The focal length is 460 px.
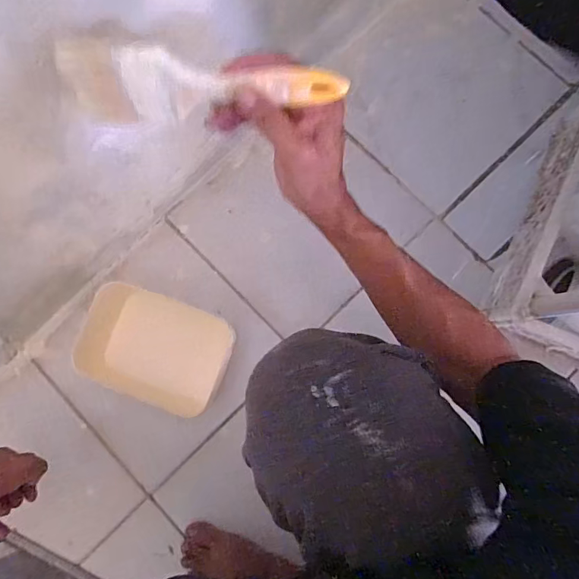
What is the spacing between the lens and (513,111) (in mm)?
679

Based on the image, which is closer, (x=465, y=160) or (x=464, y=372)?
(x=464, y=372)

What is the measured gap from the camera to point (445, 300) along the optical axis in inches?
15.85

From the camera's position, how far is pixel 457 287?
0.653 meters

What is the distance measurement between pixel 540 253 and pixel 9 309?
656 millimetres

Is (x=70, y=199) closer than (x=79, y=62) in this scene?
No

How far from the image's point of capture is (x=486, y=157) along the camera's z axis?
0.678 meters

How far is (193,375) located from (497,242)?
478 mm

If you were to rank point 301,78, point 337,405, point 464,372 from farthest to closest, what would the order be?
point 464,372 → point 301,78 → point 337,405

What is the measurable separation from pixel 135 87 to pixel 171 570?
61.2cm

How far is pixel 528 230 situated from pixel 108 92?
1.648 ft

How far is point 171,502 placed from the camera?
0.651m

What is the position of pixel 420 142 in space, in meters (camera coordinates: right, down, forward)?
(0.197, -0.221, 0.691)

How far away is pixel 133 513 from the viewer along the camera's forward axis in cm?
65.1

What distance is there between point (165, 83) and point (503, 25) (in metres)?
0.609

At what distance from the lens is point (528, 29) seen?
683 millimetres

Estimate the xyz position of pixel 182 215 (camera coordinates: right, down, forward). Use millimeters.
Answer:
(-164, -113, 706)

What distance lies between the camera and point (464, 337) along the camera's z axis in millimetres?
405

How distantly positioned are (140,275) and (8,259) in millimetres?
188

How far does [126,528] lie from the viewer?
2.125 feet

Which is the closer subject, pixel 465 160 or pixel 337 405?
pixel 337 405

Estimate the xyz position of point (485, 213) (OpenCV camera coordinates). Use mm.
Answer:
(286, -111, 671)

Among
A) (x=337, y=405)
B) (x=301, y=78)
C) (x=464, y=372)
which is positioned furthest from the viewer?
(x=464, y=372)
